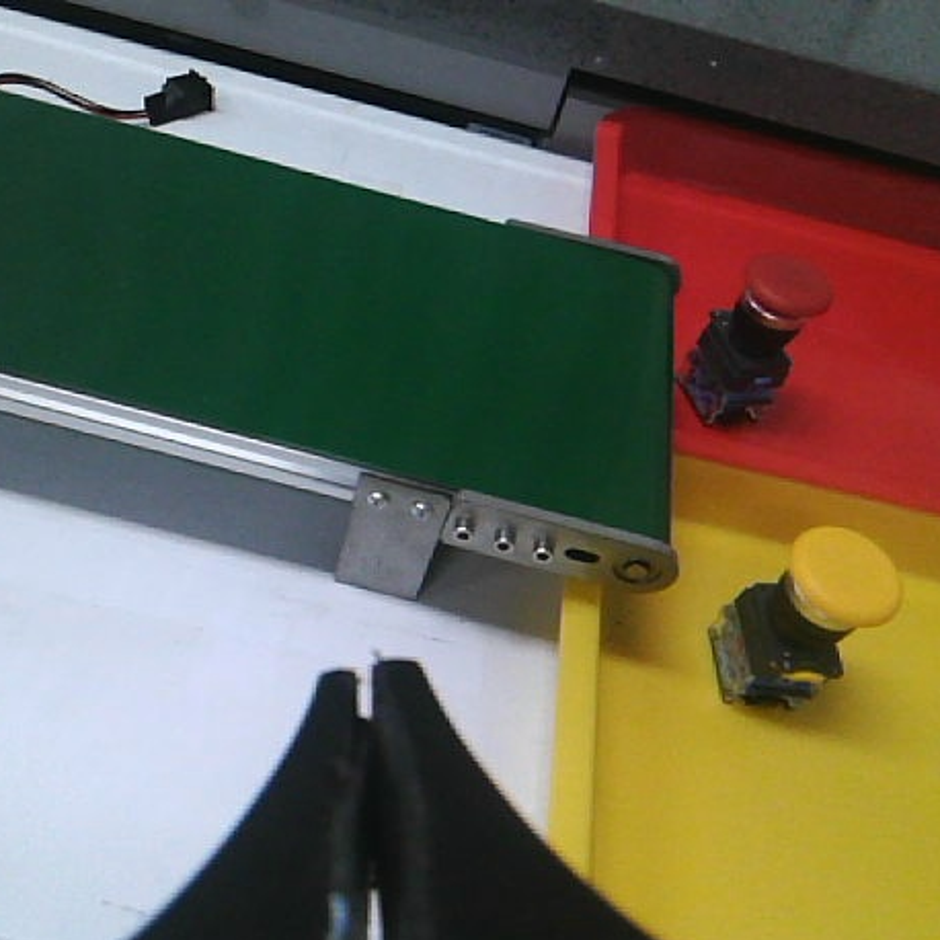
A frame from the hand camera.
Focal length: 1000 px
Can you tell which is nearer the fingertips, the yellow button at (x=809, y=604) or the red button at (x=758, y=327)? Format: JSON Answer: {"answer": "yellow button"}
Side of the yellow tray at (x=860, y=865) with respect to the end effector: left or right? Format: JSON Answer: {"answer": "right"}
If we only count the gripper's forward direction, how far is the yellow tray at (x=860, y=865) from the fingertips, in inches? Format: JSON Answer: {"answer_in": 7.2}
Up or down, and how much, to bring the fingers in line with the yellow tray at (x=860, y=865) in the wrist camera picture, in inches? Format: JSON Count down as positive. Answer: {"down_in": 7.2}
